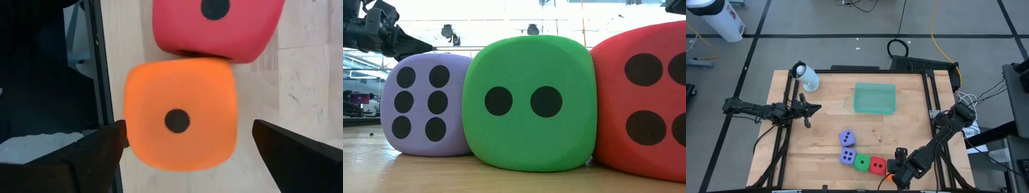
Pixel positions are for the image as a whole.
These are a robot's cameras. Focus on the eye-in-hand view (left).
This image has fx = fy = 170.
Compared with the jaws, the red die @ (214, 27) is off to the right.
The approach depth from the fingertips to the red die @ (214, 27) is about 1.4 cm.
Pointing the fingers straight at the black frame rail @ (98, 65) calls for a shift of 9.1 cm to the left and 2.2 cm up.
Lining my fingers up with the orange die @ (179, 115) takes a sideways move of 0.6 cm to the left.
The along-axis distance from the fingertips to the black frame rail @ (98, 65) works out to 9.2 cm.
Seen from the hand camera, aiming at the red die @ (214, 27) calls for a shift up.
